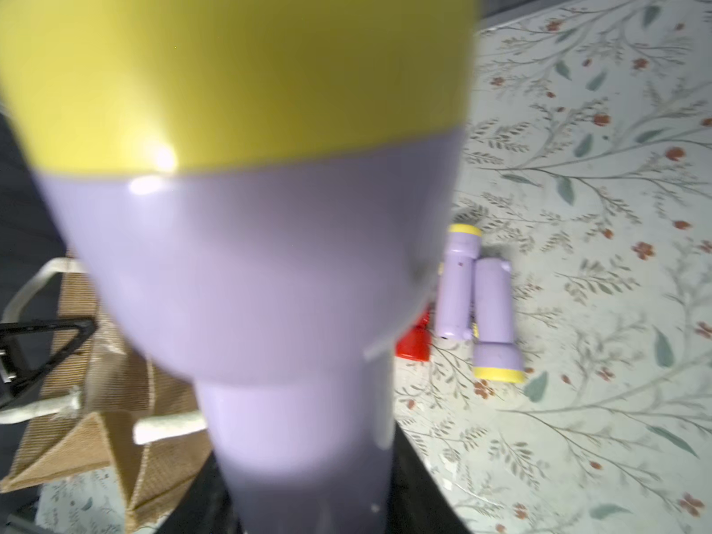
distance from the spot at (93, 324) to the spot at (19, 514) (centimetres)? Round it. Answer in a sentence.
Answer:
I'd say 57 cm.
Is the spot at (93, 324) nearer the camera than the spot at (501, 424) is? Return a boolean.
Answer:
true
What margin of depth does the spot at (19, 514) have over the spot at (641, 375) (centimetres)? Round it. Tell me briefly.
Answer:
Something like 16 cm.
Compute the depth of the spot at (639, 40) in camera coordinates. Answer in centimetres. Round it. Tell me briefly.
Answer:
Roughly 41 cm from the viewpoint.
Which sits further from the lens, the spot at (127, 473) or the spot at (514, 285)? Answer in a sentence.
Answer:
The spot at (514, 285) is the more distant one.
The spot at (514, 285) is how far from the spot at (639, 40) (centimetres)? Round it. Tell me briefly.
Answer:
Roughly 32 cm in a straight line.
